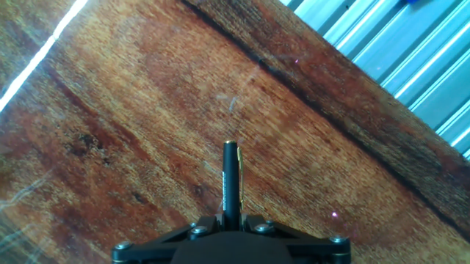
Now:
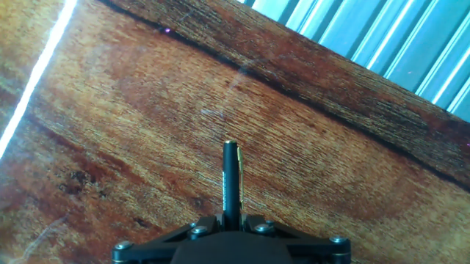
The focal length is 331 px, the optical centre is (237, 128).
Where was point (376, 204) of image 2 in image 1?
[372, 231]
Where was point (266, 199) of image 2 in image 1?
[266, 202]
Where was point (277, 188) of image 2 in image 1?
[279, 194]
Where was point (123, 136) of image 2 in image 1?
[139, 111]
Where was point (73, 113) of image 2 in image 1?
[94, 77]
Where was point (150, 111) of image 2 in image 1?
[170, 91]
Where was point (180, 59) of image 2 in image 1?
[211, 48]
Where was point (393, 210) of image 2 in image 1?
[388, 240]
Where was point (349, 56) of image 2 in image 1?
[379, 81]
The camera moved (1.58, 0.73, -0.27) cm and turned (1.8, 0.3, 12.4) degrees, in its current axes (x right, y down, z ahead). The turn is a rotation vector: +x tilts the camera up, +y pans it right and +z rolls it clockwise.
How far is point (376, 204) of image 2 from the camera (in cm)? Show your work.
In image 1: (372, 231)
Lens distortion: small
With the camera's turn undone = (372, 231) rotated by (-1.8, -0.3, -12.4) degrees = (391, 211)
Parallax in x = 391 − 376 = 15 px
Pixels from centre = 391 − 237 = 154 px
Depth = (focal length × move right − pixels from centre × move ahead) ÷ parallax = (331 × 1.58 − 154 × (-0.27)) ÷ 15 = (522.98 − (-41.58)) ÷ 15 = 564.56 ÷ 15 = 37.6 cm
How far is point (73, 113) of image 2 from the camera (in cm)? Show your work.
In image 1: (94, 77)
Lens distortion: small
With the camera's turn undone = (94, 77) rotated by (-1.8, -0.3, -12.4) degrees = (86, 119)
Parallax in x = 86 − 73 = 13 px
Pixels from centre = 86 − 237 = -151 px
Depth = (focal length × move right − pixels from centre × move ahead) ÷ parallax = (331 × 1.58 − (-151) × (-0.27)) ÷ 13 = (522.98 − 40.77) ÷ 13 = 482.21 ÷ 13 = 37.1 cm
